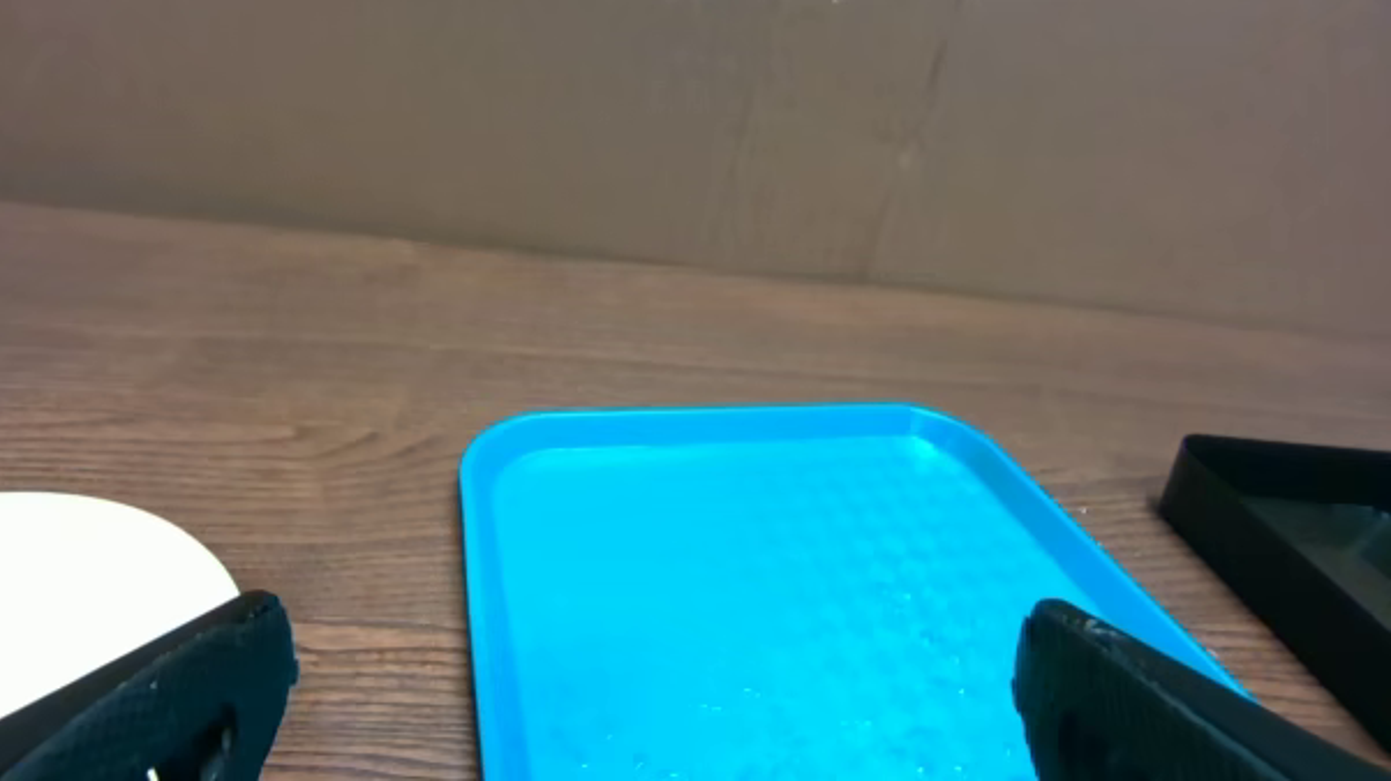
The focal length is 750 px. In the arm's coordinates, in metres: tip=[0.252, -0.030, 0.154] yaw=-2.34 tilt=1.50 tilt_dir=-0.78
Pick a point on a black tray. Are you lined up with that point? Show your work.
Black tray: at (1285, 546)
Where the gripper would land if lowered straight down: below the image
Gap right in the image ≈ 0.326 m
Gap up in the image ≈ 0.198 m
Image right, in the arm's axes = (cos(yaw), sin(yaw)) = (cos(-2.34), sin(-2.34)) = (-0.696, -0.718)
Image up, in the arm's axes = (-sin(yaw), cos(yaw)) = (0.718, -0.696)
Move = gap right × image right + gap up × image up = 0.326 × (-0.696, -0.718) + 0.198 × (0.718, -0.696) = (-0.085, -0.372) m
Target = tip + move = (0.252, -0.030) + (-0.085, -0.372) = (0.167, -0.402) m
Distance to move = √((-0.085)² + (-0.372)²) = 0.382 m
Lined up (within 0.02 m)? 0.382 ≥ 0.02, so no
